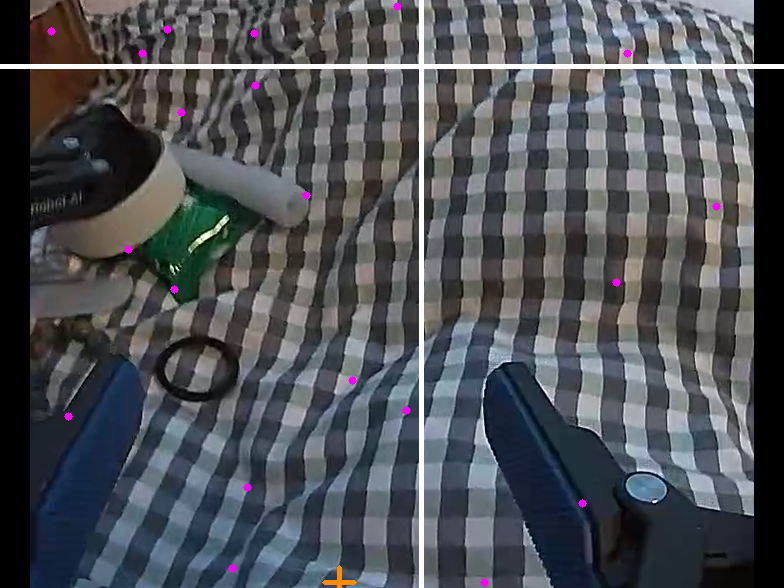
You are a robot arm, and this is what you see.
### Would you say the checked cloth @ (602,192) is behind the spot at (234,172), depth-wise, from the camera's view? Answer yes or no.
no

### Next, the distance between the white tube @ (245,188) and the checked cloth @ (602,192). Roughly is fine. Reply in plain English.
About 180 mm.

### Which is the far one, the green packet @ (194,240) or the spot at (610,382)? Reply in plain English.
That would be the green packet @ (194,240).

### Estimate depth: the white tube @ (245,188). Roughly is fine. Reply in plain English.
Around 301 mm.

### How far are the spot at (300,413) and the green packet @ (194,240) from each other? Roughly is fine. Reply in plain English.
They're about 113 mm apart.

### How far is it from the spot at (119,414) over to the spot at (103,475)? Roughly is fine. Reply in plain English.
Straight line: 13 mm.

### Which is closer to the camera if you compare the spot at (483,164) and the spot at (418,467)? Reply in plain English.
the spot at (418,467)

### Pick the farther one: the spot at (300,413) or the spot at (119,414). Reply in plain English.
Farther: the spot at (300,413)

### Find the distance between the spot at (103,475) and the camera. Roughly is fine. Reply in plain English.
Roughly 90 mm from the viewpoint.

